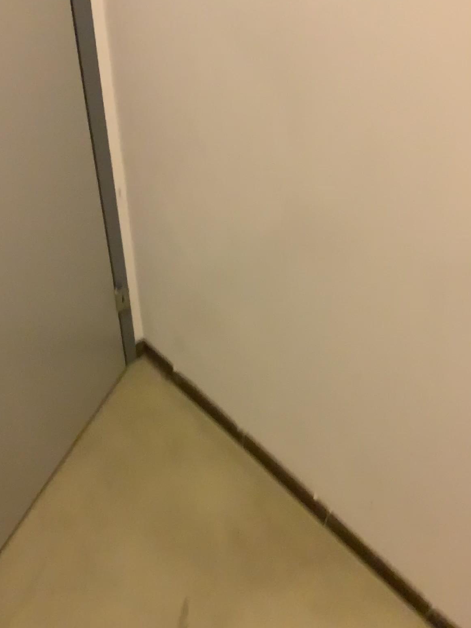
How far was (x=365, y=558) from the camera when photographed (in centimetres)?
130

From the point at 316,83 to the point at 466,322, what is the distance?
0.35 metres

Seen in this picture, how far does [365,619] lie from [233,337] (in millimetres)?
591

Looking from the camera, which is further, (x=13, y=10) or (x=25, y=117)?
(x=25, y=117)

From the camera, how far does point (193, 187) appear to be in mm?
1134

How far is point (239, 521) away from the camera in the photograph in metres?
1.37

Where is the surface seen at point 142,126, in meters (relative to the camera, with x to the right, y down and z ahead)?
(-0.16, -0.33, 1.16)

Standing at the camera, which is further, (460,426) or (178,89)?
(178,89)

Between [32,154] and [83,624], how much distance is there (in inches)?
33.6

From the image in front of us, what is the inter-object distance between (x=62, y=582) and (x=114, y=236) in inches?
27.7

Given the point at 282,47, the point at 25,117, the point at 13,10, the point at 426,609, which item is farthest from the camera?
the point at 426,609

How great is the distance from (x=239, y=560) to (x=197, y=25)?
0.98m

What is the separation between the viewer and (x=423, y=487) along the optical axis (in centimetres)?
106

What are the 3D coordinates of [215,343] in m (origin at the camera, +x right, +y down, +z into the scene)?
(-0.04, 0.06, 1.36)

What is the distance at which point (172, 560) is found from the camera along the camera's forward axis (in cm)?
130

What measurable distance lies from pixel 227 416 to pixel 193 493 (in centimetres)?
19

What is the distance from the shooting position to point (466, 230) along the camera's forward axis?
747mm

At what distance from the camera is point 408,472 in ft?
3.52

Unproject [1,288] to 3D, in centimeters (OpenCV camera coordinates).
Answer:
(-38, -4, 105)

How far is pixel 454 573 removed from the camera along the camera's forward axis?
110 cm

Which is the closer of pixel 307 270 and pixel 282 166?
pixel 282 166

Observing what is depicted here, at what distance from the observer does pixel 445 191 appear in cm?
74

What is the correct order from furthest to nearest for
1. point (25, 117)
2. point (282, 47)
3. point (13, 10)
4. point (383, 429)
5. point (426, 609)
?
point (426, 609) > point (383, 429) > point (25, 117) > point (13, 10) > point (282, 47)
